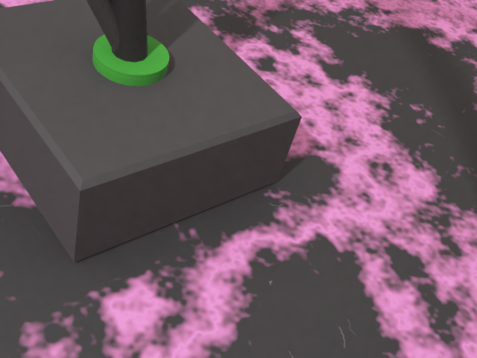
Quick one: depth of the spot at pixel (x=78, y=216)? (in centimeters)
Around 21.0 cm
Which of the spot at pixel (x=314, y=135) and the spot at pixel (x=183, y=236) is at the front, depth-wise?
The spot at pixel (x=183, y=236)
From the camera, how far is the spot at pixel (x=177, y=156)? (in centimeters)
Around 22.2 cm
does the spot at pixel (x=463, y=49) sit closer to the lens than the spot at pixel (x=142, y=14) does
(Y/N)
N
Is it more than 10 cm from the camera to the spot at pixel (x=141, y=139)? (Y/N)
Y
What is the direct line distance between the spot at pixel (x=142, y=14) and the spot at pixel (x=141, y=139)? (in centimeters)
Around 4.7 cm
